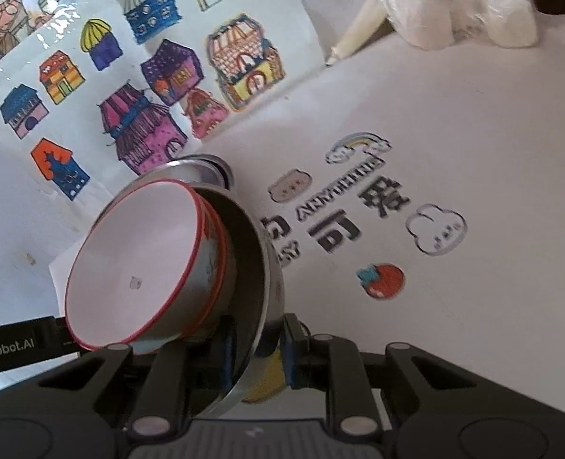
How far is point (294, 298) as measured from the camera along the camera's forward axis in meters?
0.239

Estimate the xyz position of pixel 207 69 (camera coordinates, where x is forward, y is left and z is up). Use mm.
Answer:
(363, 82, 181)

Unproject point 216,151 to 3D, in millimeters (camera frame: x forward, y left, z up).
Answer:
(388, 74, 89)

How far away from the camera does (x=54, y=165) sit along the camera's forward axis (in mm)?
330

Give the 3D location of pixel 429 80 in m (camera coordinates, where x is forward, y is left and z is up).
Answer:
(0.337, -0.162, 0.161)

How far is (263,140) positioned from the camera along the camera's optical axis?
367mm

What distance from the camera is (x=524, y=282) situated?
0.180 metres

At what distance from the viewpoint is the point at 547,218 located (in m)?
0.196

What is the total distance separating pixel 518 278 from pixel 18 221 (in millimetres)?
489

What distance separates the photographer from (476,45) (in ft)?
1.144

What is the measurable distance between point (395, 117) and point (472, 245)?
0.161 meters

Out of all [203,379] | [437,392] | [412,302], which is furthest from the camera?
[412,302]

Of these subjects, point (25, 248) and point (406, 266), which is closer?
point (406, 266)

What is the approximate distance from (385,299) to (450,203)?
89 mm

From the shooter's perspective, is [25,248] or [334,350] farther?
[25,248]

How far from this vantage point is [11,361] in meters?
0.109

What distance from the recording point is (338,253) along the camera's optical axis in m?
0.249

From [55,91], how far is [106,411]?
0.353 m

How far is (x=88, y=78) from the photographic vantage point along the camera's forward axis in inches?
11.88

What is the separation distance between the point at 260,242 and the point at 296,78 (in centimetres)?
34.1

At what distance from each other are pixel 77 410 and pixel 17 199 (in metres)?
0.387

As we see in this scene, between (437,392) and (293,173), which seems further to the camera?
(293,173)

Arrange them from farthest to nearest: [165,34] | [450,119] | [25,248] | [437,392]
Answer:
[25,248], [165,34], [450,119], [437,392]
